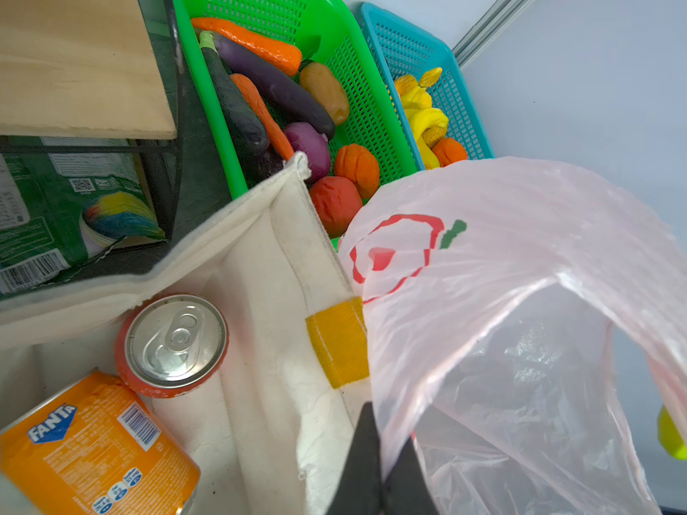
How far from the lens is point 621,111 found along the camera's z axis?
0.46 metres

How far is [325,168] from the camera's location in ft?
1.27

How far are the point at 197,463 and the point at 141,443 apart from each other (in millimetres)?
77

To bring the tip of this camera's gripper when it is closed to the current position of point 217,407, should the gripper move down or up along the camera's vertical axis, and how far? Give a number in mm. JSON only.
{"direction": "down", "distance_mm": 84}

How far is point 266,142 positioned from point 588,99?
588 mm

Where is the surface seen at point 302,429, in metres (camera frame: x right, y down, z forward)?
(-0.023, 0.094, 0.175)

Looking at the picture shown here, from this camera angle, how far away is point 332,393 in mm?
165

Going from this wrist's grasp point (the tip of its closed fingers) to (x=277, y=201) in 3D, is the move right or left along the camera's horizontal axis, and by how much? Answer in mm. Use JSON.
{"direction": "left", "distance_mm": 42}

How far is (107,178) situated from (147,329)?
0.14 meters

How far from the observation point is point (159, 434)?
0.757 ft

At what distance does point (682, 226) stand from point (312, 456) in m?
0.66

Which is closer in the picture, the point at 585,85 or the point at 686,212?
the point at 686,212

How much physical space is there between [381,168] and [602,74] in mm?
446

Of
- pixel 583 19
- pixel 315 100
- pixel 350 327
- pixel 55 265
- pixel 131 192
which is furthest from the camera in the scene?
pixel 583 19

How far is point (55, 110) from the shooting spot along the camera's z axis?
0.16 m

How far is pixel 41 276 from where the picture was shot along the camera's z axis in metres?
0.22

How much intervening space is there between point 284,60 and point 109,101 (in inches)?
12.46

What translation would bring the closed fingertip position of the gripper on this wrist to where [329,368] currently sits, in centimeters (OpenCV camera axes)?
(-1.6, 0.6, 6.4)

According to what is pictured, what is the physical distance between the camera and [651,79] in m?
0.42

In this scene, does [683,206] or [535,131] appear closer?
[683,206]

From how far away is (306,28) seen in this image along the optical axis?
0.45m

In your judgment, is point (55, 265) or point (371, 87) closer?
point (55, 265)

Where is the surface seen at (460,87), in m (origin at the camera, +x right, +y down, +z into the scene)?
(0.250, -0.338, 0.585)

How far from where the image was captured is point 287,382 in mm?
178

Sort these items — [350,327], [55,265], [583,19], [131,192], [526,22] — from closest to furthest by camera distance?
[350,327], [55,265], [131,192], [583,19], [526,22]

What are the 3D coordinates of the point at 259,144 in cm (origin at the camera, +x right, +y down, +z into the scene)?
(-8.5, -11.0, 31.0)

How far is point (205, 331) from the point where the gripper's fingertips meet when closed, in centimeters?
15.4
